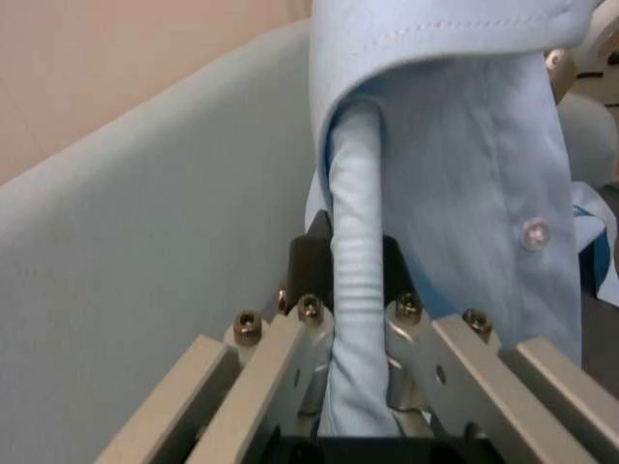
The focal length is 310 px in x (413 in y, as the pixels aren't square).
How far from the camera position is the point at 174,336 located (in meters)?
0.54

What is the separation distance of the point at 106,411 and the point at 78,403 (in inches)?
1.59

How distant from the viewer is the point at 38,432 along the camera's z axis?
407 millimetres

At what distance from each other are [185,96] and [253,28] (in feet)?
0.94

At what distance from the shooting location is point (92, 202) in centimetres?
45.0

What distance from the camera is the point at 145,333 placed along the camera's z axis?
50.5cm

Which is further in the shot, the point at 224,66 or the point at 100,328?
the point at 224,66

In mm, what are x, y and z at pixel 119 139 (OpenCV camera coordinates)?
(-296, -112, 489)

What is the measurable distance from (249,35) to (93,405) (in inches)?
25.81

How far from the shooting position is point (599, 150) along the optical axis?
564 mm

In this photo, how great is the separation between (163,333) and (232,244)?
17.5 centimetres

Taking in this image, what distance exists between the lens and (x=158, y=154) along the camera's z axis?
520 mm

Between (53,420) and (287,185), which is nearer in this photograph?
(53,420)

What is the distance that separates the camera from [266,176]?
694 mm

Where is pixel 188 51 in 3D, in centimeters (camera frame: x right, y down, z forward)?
(-25.2, -29.0, 65.9)

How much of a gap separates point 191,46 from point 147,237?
342 millimetres

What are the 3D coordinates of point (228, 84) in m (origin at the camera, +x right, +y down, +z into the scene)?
(-0.161, -0.231, 0.641)

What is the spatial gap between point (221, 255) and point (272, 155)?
213 millimetres

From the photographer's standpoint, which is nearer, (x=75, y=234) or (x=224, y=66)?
(x=75, y=234)

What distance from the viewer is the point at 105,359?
0.46 meters

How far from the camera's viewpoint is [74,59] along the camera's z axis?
1.683ft
